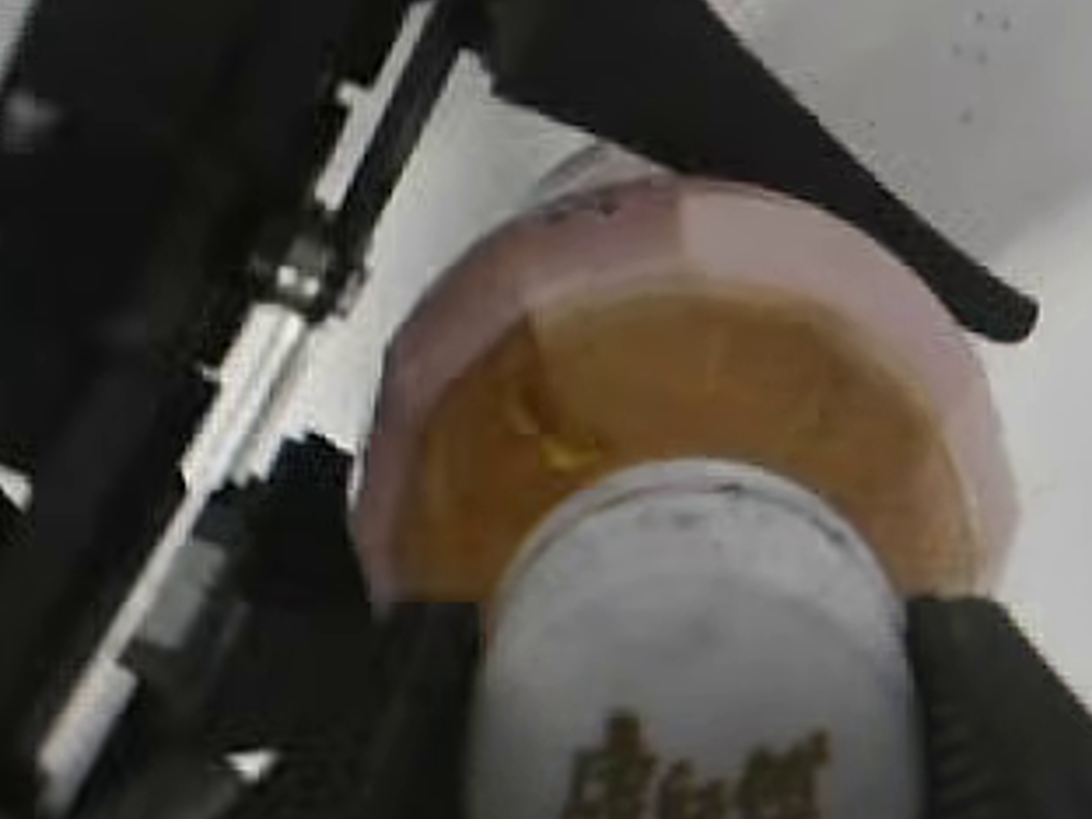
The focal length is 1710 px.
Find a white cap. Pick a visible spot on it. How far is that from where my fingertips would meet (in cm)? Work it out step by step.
Where the fingertips would meet: pixel (698, 730), depth ≈ 12.1 cm
White cap: pixel (694, 750), depth ≈ 9.7 cm
Forward = object depth − fingertip depth = 9.7 − 12.1 = -2.4 cm
Right of the fingertips ≈ 0.0 cm
Down from the fingertips ≈ -0.4 cm
Distance = √(forward² + right² + down²) = √((-2.4)² + 0.0² + (-0.4)²) = 2.4 cm
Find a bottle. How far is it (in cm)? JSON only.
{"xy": [687, 432], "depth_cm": 13.6}
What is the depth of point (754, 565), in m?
0.098
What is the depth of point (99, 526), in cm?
18.1
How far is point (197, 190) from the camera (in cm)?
15.6
